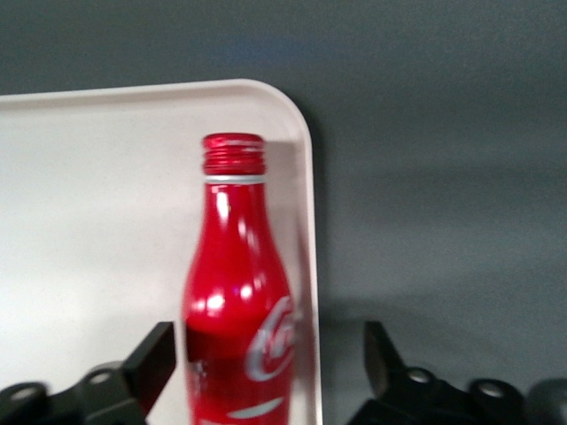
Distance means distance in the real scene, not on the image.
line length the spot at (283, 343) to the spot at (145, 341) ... 2.2 inches
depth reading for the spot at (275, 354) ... 5.6 inches
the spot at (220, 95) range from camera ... 7.0 inches
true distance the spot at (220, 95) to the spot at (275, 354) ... 5.1 inches
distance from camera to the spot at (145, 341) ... 4.8 inches
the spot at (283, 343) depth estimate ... 5.7 inches
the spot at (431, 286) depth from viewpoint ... 7.2 inches
